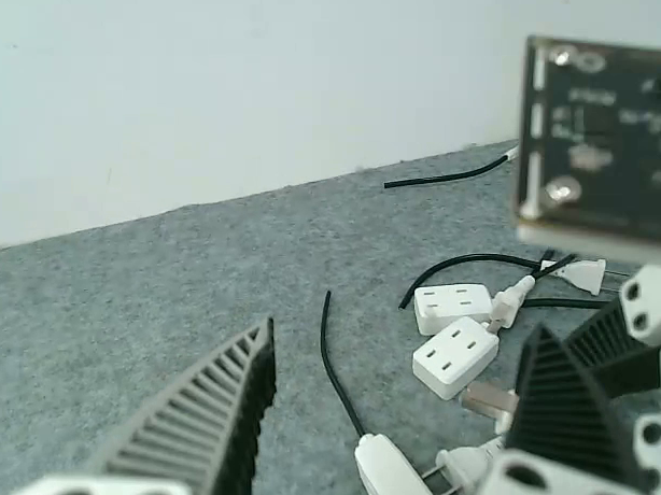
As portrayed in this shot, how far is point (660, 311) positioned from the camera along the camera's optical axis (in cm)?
12.0

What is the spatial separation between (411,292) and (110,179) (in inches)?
12.48

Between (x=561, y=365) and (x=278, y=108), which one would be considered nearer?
(x=561, y=365)

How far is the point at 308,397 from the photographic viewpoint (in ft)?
0.999

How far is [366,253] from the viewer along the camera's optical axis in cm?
40.6

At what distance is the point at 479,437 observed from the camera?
269 millimetres

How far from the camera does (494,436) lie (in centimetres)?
26.8

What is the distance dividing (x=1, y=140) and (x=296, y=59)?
0.276 m

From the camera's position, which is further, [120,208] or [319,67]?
[120,208]

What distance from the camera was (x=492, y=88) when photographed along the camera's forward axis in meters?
0.492

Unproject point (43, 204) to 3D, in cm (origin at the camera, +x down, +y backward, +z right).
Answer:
(-4.2, -47.9, -28.3)

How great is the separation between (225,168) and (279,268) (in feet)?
0.470

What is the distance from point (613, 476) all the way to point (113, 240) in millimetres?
479

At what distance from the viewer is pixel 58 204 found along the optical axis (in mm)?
482

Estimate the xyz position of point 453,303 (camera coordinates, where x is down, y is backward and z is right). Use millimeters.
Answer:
(37, -322, 81)

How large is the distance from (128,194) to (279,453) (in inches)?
12.72

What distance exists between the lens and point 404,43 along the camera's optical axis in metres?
0.451

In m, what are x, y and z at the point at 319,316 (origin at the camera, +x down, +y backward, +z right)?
(0.051, -0.357, -0.008)

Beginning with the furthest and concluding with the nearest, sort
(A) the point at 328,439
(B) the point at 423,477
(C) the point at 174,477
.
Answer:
1. (A) the point at 328,439
2. (B) the point at 423,477
3. (C) the point at 174,477

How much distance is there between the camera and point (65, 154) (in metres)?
0.456

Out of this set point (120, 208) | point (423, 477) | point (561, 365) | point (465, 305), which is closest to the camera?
point (561, 365)

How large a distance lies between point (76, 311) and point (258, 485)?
231 millimetres

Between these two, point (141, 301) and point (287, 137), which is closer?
point (141, 301)
